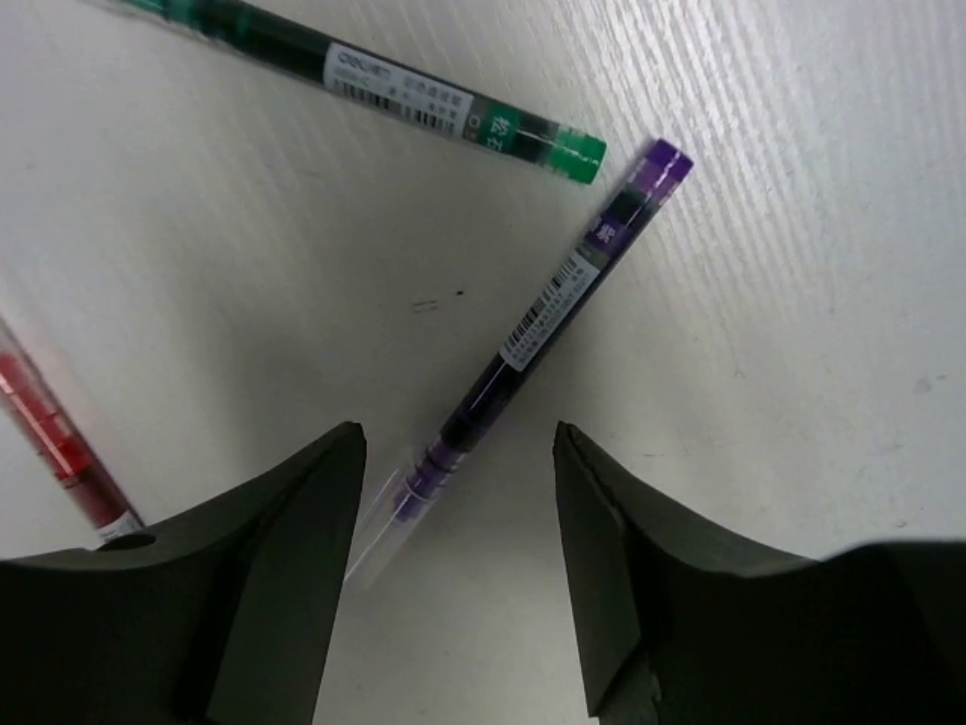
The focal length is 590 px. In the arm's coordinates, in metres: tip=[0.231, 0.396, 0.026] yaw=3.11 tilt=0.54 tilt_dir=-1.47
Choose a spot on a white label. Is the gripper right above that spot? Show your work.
White label: pixel (367, 79)
Spot straight below the gripper: (458, 436)
Offset right in the image: about -0.017 m
Offset up in the image: about 0.082 m
Image right, in the arm's axes = (cos(yaw), sin(yaw)) = (cos(3.11), sin(3.11)) = (-1.000, 0.032)
Image up, in the arm's axes = (-sin(yaw), cos(yaw)) = (-0.032, -1.000)
Move = offset right * image right + offset up * image up = -0.017 * (-1.000, 0.032) + 0.082 * (-0.032, -1.000) = (0.014, -0.083) m
New position = tip + move = (0.231, 0.396) + (0.014, -0.083) = (0.245, 0.313) m
Distance to move = sqrt(0.014^2 + (-0.083)^2) = 0.084 m
Lined up (within 0.02 m)? 0.084 >= 0.02, so no
